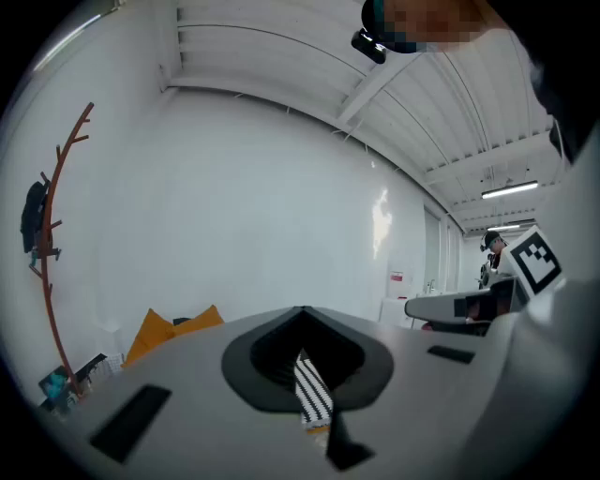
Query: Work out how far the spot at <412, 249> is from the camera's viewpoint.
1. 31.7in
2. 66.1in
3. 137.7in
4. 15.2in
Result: 2
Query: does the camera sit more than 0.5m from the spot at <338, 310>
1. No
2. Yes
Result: 2
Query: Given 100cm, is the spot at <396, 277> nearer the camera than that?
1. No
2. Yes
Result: 1
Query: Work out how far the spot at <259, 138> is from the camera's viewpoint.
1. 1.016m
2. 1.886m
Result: 1
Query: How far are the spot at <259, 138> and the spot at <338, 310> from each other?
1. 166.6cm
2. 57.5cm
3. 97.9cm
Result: 1
